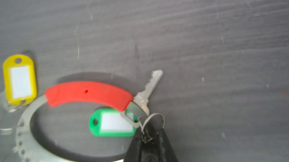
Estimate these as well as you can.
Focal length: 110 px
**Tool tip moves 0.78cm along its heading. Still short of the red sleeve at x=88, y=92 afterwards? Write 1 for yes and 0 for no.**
1

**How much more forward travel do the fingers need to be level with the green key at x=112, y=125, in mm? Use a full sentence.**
Ignoring sideways offset, the green key at x=112, y=125 is ahead of the fingertips along the gripper's axis by 7mm.

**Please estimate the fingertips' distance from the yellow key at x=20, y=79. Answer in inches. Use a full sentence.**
The straight-line distance between the gripper tips and the yellow key at x=20, y=79 is 5in.

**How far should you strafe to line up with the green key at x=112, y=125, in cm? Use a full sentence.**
For the fingers to line up with the green key at x=112, y=125, the hand should shift 3cm to the left.

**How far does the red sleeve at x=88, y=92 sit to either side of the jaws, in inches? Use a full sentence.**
Seen from the wrist camera, the red sleeve at x=88, y=92 is offset from the fingertips by 2in to the left.

